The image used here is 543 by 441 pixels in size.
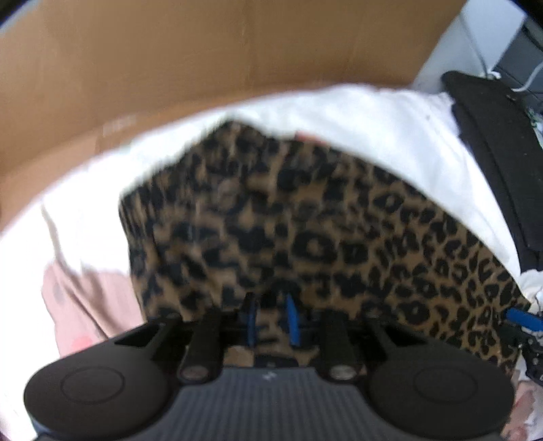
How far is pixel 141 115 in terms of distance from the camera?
11.23 inches

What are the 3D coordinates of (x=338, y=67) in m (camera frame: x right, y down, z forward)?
(0.094, -0.228, 0.279)

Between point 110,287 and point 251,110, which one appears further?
point 251,110

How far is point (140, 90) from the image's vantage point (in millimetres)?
267

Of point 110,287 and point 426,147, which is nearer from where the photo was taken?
point 110,287

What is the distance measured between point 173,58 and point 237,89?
0.323ft

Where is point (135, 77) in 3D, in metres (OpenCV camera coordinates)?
(-0.177, -0.205, 0.247)

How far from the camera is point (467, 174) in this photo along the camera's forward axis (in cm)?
23.9

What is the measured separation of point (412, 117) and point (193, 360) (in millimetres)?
342

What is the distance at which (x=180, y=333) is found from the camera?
0.08 m

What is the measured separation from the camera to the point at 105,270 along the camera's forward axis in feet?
0.66

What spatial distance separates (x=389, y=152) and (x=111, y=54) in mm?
351

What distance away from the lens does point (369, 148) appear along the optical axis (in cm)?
24.2

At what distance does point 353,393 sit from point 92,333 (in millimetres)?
237

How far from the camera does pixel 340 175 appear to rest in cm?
21.0

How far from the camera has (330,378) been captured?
5.5 centimetres

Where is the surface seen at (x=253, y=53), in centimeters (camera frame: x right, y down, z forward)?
(-2.1, -22.2, 25.0)

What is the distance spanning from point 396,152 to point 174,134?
24.7 centimetres

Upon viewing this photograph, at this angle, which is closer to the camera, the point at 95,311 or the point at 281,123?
the point at 95,311

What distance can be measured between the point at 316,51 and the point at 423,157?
186 millimetres

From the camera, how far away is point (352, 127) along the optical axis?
254mm
